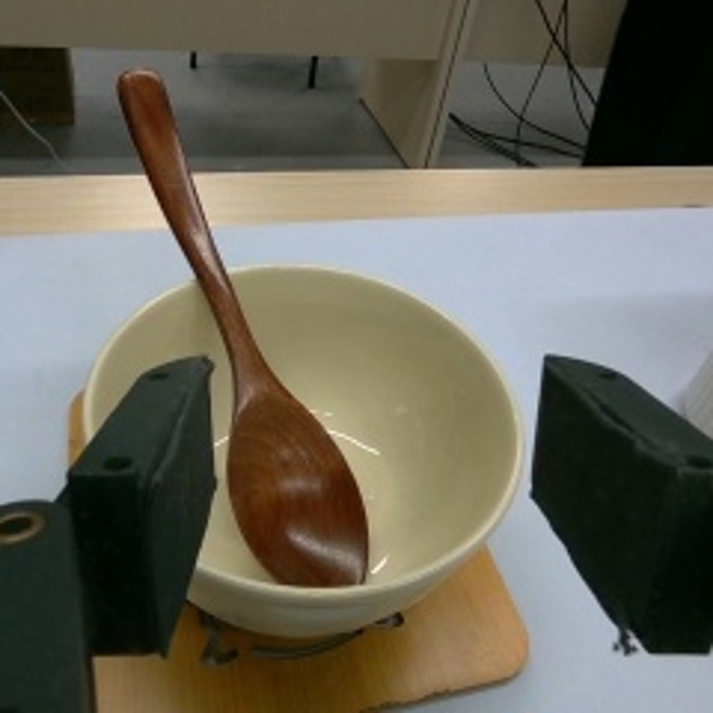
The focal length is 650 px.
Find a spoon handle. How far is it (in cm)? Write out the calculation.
Position in the image: (141, 90)
Edges: (133, 73), (248, 385)
Apparent size = √((248 - 133)² + (385 - 73)²) = 333 px
Physical size ≈ 11.1 cm
Distance = focal length × physical size / apparent size = 650 × 11.1 / 333 = 21.7 cm
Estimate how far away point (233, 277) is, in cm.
21.7
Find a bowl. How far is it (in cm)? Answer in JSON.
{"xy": [387, 369], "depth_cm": 23.0}
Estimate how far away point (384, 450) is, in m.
0.233
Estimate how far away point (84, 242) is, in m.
0.337
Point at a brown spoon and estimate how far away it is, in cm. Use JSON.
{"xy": [295, 497], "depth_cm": 19.4}
